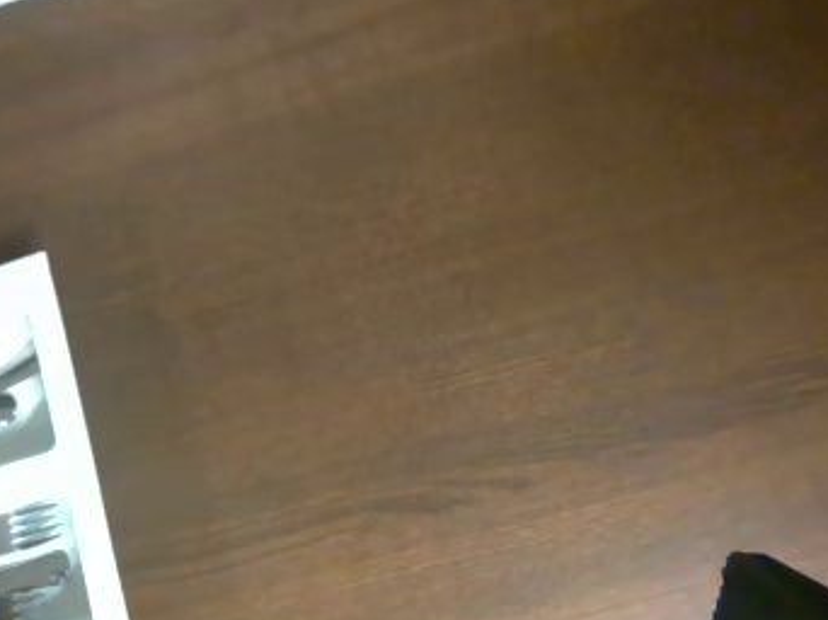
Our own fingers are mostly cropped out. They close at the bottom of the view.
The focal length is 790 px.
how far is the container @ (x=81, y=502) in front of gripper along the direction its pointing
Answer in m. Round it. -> 0.27 metres.
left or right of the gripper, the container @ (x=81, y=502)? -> Left.
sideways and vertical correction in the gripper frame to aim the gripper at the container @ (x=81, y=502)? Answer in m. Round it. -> Left: 0.14 metres; down: 0.20 metres.
